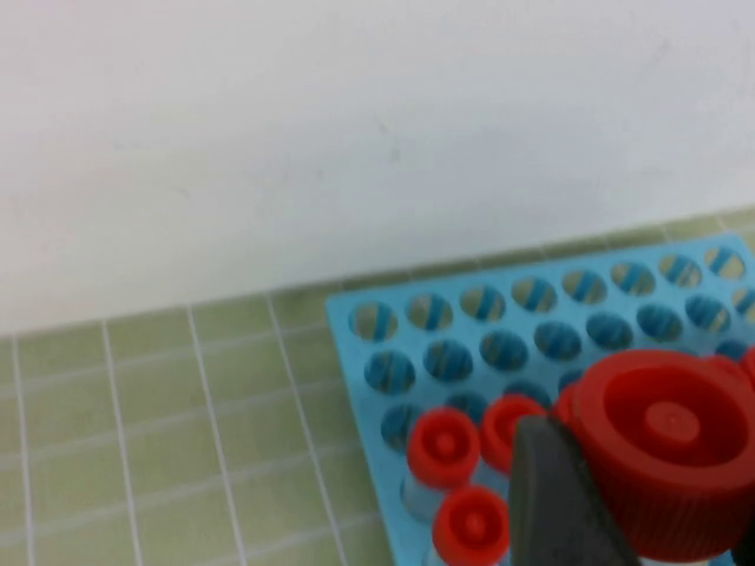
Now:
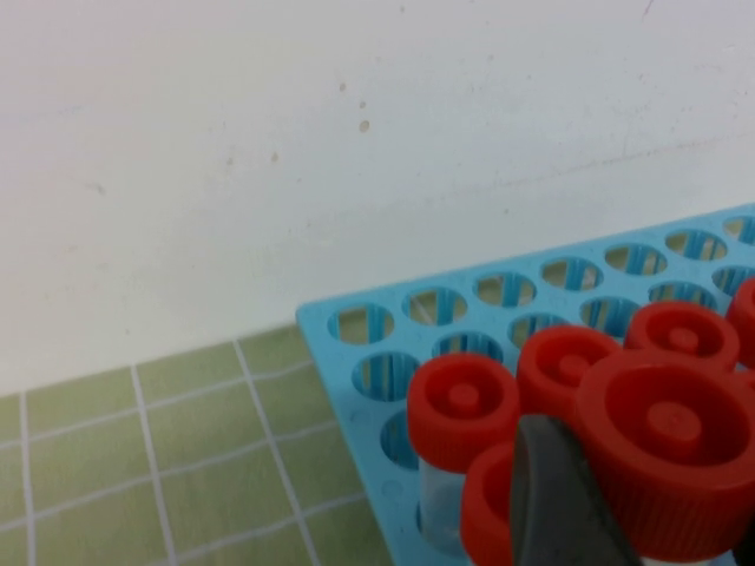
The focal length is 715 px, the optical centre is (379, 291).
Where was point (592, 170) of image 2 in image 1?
[571, 189]
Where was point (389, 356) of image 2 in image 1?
[391, 352]
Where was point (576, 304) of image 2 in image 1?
[534, 325]
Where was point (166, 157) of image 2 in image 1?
[235, 178]
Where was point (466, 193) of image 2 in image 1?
[466, 204]
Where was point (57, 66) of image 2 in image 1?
[161, 119]
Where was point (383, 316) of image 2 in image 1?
[389, 314]
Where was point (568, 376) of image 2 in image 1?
[511, 434]
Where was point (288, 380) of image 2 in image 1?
[309, 337]
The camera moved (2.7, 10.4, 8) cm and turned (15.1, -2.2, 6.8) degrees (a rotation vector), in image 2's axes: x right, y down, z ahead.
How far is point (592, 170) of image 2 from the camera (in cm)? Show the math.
In image 1: (571, 189)
Lens distortion: small
Without the rotation = (571, 189) rotated by (-15.1, 2.2, -6.8) degrees = (597, 354)
Parallax in y = 354 - 170 = 184 px
Pixels from centre = 354 - 291 = 63 px
Depth = (focal length * move down - pixels from centre * move ahead) / parallax = (715 * 10.4 - 63 * 8) / 184 = (7436 - 504) / 184 = 6932 / 184 = 37.7 cm
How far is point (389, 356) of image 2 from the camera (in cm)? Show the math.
In image 1: (391, 352)
Lens distortion: small
Without the rotation = (391, 352) rotated by (-15.1, 2.2, -6.8) degrees = (439, 547)
Parallax in y = 547 - 356 = 191 px
Pixels from centre = 547 - 291 = 256 px
Depth = (focal length * move down - pixels from centre * move ahead) / parallax = (715 * 10.4 - 256 * 8) / 191 = (7436 - 2048) / 191 = 5388 / 191 = 28.2 cm
